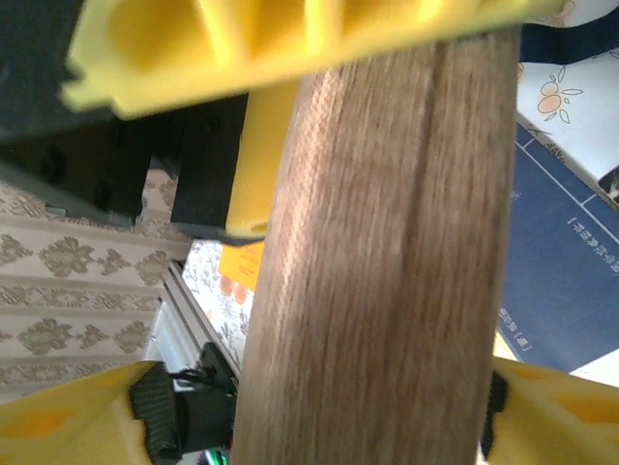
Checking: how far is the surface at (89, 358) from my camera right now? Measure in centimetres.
66.6 cm.
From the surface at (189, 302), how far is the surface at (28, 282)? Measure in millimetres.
241 mm.
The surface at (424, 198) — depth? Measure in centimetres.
5.0 cm.
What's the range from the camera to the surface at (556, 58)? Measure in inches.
9.0 in.
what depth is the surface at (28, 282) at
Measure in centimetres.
56.5 cm.
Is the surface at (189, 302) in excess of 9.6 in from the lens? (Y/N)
Y.
